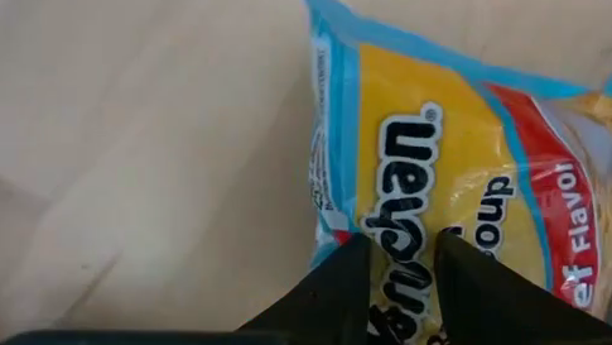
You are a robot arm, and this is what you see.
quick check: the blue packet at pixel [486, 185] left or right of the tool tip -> Right.
